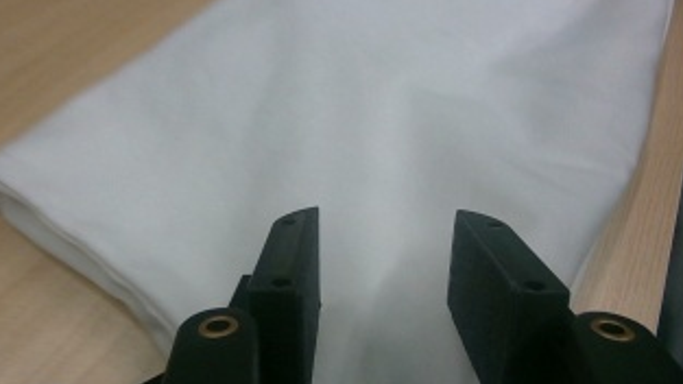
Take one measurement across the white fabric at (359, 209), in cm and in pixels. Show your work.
Real size ~ 20.6 cm
Edges: (1, 209), (607, 209)
Apparent size = 607 - 1 = 606 px
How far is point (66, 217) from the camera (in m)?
0.148
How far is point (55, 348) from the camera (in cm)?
12.8
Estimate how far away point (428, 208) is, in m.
0.161
